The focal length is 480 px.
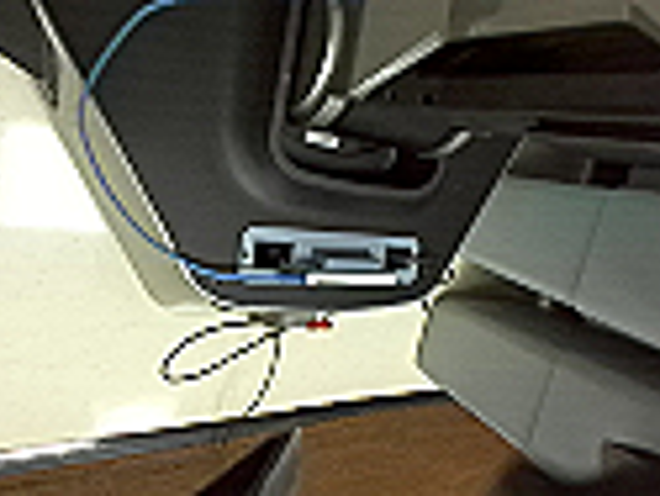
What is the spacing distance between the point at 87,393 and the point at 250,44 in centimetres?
61.8

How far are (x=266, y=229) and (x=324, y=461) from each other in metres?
0.86

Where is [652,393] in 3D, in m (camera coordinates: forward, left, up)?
(0.696, -0.491, -0.222)

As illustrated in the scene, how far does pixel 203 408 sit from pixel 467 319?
56.5cm

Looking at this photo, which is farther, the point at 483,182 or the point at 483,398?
the point at 483,398

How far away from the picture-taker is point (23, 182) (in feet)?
2.17

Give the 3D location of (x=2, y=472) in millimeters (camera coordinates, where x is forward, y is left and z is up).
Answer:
(748, 484, -334)

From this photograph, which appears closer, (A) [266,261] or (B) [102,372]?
(A) [266,261]

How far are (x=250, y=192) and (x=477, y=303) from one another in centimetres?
80.9

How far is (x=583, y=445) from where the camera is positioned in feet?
2.51

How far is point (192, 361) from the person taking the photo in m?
0.84

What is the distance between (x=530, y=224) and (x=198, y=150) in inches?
26.56

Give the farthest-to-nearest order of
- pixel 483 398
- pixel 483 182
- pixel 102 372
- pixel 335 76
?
pixel 483 398 > pixel 102 372 > pixel 483 182 > pixel 335 76

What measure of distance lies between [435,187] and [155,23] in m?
0.34

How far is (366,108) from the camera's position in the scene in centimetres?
40.5

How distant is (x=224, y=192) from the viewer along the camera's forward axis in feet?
1.40

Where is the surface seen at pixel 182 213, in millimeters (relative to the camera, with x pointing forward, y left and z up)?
(414, 124, 29)

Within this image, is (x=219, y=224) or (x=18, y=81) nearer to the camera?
(x=219, y=224)

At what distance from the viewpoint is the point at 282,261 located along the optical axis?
473 mm

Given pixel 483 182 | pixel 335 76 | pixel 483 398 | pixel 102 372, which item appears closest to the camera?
pixel 335 76

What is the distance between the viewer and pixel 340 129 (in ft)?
1.39

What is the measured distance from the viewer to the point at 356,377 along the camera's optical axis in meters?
1.06

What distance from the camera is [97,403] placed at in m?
0.78
